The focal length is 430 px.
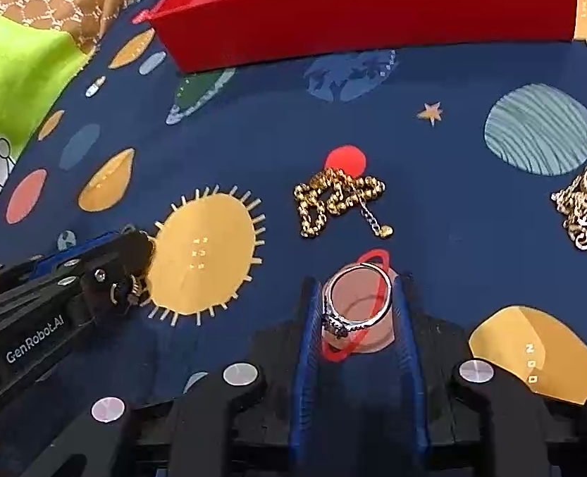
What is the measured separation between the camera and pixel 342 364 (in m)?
0.149

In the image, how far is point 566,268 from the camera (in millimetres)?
131

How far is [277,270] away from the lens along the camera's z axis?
0.178 metres

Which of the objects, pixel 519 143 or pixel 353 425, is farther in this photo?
pixel 519 143

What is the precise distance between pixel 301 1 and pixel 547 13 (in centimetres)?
12.3

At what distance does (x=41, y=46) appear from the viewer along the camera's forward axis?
349 millimetres

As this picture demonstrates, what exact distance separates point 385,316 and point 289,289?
41 millimetres

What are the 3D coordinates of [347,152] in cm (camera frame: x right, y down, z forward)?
(2.4, -3.8, 19.1)

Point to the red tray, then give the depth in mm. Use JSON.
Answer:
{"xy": [368, 19], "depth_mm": 196}

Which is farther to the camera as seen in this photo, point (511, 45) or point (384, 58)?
point (384, 58)

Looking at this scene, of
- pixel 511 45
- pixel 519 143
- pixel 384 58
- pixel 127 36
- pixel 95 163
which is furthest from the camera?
pixel 127 36

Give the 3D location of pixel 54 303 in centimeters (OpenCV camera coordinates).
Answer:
(-8.7, 2.5, 14.0)

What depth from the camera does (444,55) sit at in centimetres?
19.4

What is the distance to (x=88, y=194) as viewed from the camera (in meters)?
0.253

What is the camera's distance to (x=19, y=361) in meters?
0.124

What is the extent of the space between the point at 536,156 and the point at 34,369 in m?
0.206

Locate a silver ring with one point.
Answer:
[352,306]

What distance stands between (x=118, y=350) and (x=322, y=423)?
0.103m

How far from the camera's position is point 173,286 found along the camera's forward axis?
195mm
